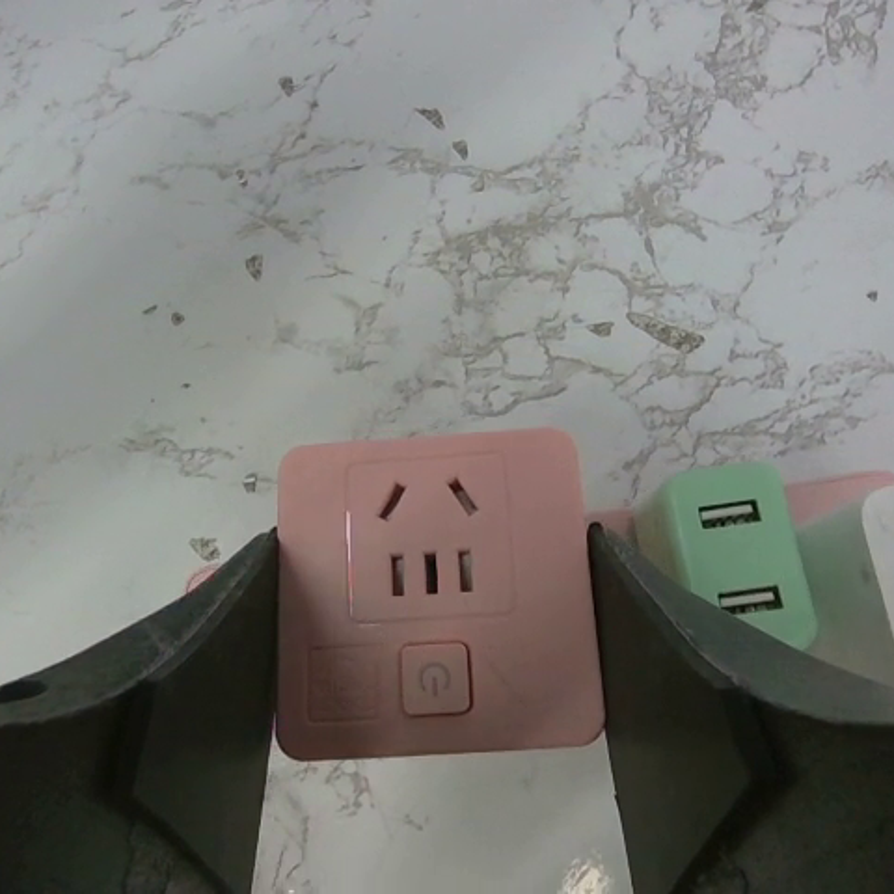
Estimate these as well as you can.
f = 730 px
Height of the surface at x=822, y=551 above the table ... 0.07 m
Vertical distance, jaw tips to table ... 0.08 m
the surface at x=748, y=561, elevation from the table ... 0.07 m
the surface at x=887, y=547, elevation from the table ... 0.08 m
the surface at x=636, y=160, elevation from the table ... 0.00 m
